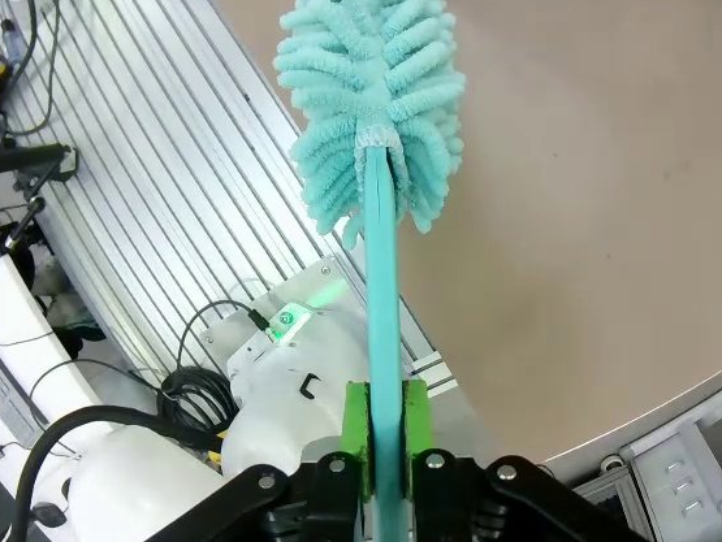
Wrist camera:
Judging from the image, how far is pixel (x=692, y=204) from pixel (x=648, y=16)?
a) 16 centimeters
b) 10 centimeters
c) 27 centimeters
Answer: a
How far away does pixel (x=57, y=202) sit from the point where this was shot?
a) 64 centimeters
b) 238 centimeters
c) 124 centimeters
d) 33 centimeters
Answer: a
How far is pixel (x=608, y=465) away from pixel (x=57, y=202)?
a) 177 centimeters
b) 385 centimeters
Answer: a
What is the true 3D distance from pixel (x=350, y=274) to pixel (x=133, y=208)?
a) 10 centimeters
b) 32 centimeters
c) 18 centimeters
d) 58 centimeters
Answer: b
